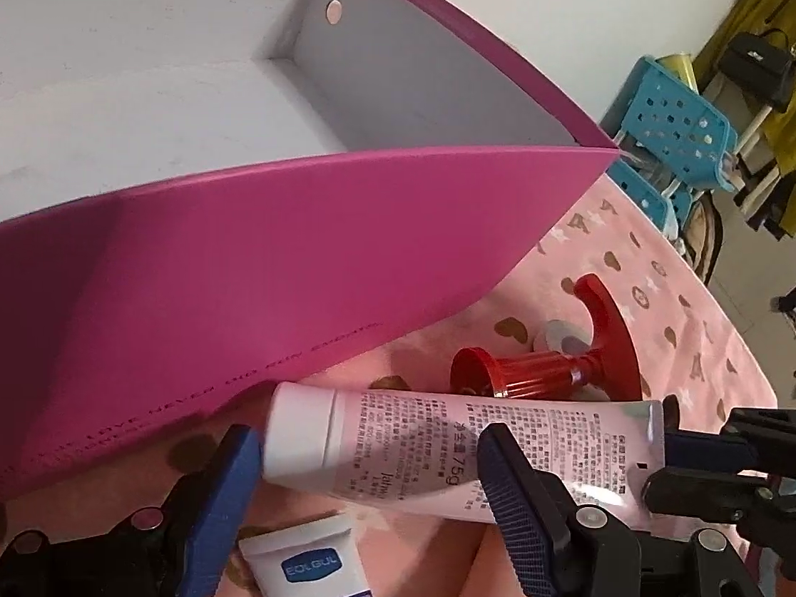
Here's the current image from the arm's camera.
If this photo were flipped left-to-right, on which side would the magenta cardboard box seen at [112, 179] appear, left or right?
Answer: Right
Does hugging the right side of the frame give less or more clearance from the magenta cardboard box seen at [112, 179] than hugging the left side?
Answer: More
